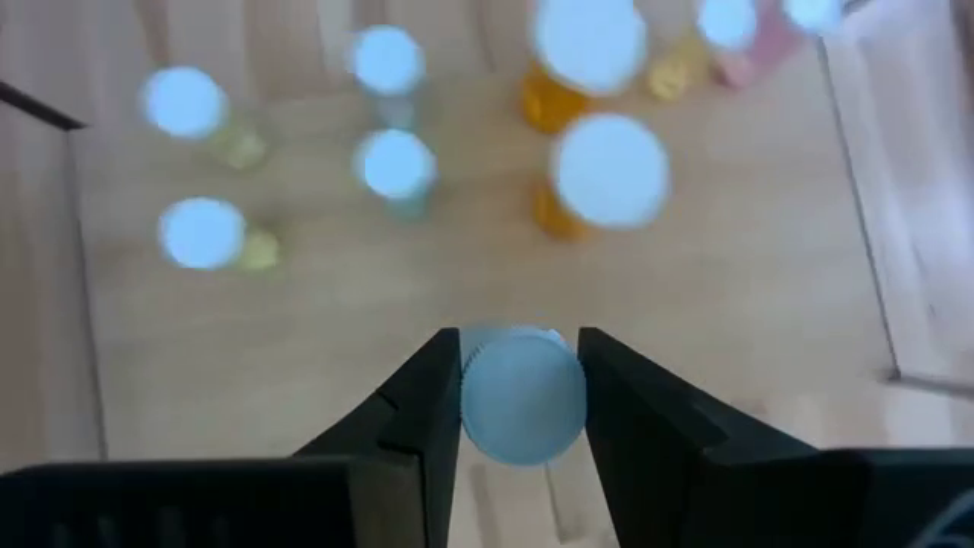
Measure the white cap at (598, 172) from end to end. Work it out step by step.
Actual span: about 4.6 cm
Endpoints: (553, 172), (668, 172)
Span in the image = 668 - 553 = 115 px
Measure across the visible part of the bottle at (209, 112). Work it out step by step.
Actual span: about 2.3 cm
Endpoints: (190, 142), (223, 93)
Span in the image = sqrt((223 - 190)^2 + (142 - 93)^2) = 59 px
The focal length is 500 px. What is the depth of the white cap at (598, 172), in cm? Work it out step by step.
Distance from the camera = focal length * actual span / span in the image = 500 * 4.6 / 115 = 20.0 cm
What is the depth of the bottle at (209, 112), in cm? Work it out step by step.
Distance from the camera = focal length * actual span / span in the image = 500 * 2.3 / 59 = 19.5 cm
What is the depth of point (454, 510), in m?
0.282
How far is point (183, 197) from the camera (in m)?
0.239
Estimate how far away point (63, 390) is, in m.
0.267
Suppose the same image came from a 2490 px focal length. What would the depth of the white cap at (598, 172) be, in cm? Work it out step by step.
Distance from the camera = focal length * actual span / span in the image = 2490 * 4.6 / 115 = 99.6 cm
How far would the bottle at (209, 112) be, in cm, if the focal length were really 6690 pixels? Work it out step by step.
Distance from the camera = focal length * actual span / span in the image = 6690 * 2.3 / 59 = 260.8 cm
